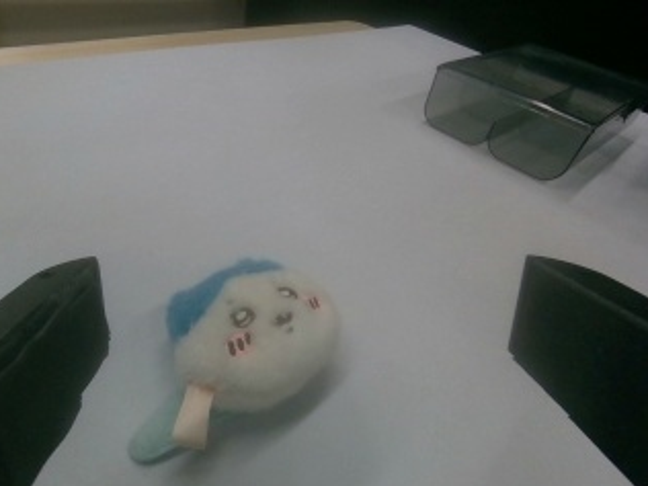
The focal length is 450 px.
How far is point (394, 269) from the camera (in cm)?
23.1
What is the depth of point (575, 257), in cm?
26.3
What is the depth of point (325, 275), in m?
0.220
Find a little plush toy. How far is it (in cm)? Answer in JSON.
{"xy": [253, 318], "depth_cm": 14.9}
